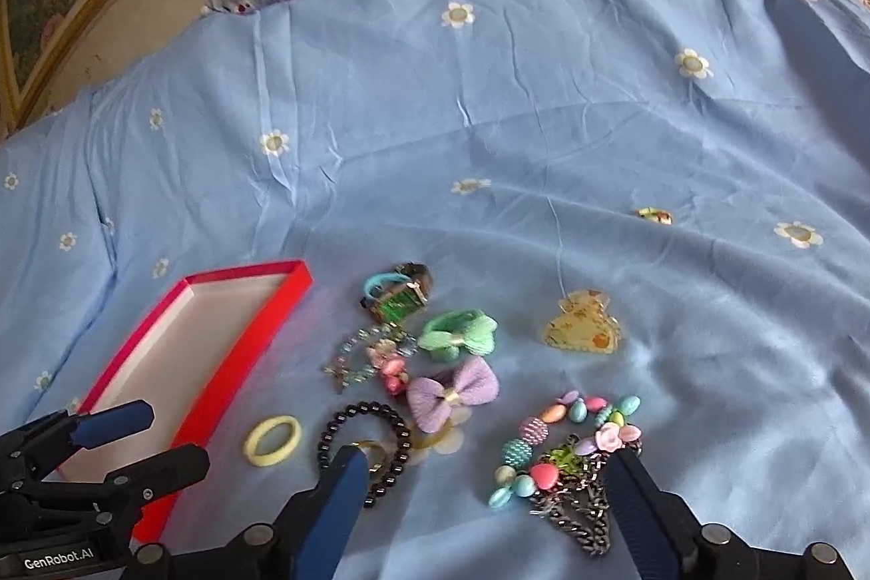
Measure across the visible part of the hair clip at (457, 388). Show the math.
Physical size ≈ 4.7 cm
Opposite edges: (412, 411), (492, 371)
Size in pixels = sqrt((492 - 412)^2 + (411 - 371)^2) = 89 px
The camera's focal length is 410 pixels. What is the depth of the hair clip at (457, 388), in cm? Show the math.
Depth = focal length * physical size / size in pixels = 410 * 4.7 / 89 = 21.7 cm
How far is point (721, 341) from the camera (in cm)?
20.1
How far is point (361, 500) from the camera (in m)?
0.10
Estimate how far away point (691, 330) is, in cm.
21.1
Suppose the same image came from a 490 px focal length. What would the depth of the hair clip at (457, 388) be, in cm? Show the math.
Depth = focal length * physical size / size in pixels = 490 * 4.7 / 89 = 25.9 cm
